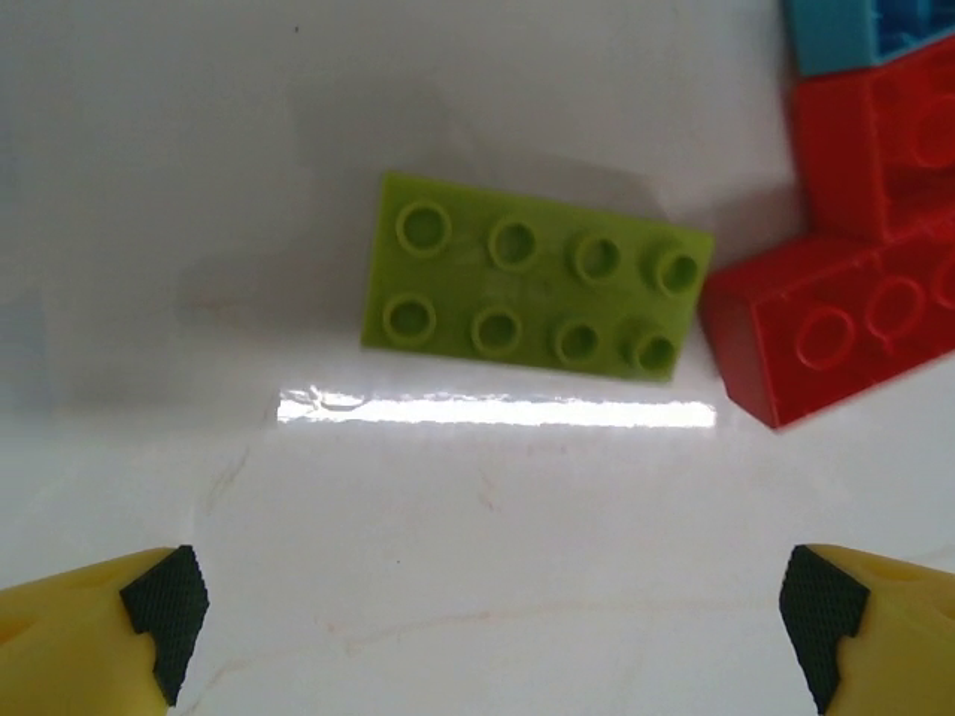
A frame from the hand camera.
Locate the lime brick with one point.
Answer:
column 533, row 279
